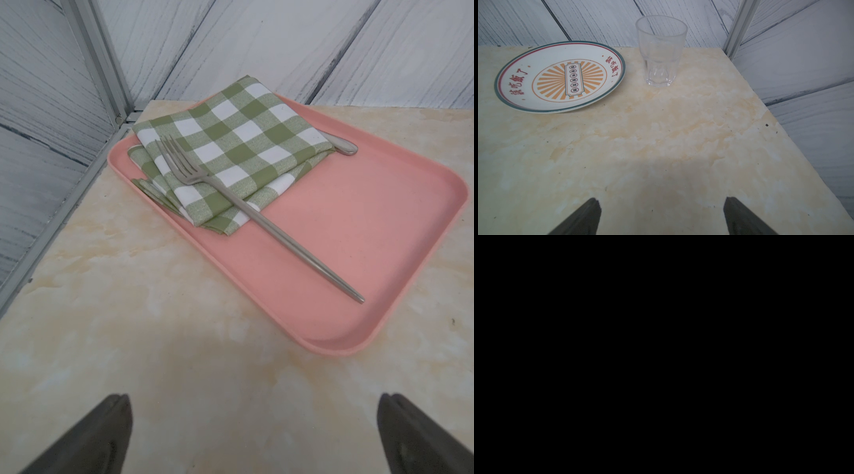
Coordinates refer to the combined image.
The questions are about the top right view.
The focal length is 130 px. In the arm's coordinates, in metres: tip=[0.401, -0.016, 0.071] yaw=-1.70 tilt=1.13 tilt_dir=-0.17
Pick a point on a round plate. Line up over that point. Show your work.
Round plate: at (544, 53)
Going straight down, the gripper lands at: (660, 208)
Error right in the picture ≈ -0.224 m
Error up in the picture ≈ 0.229 m
Picture right, in the arm's axes = (cos(yaw), sin(yaw)) = (cos(-1.70), sin(-1.70)) = (-0.129, -0.992)
Picture up, in the arm's axes = (-sin(yaw), cos(yaw)) = (0.992, -0.129)
Move = error right · picture right + error up · picture up = -0.224 · (-0.129, -0.992) + 0.229 · (0.992, -0.129) = (0.256, 0.193) m
New position = tip + move = (0.401, -0.016) + (0.256, 0.193) = (0.657, 0.177) m
Length of the move = √(0.256² + 0.193²) = 0.321 m
Lined up already (within 0.02 m)? 0.321 ≥ 0.02, so no
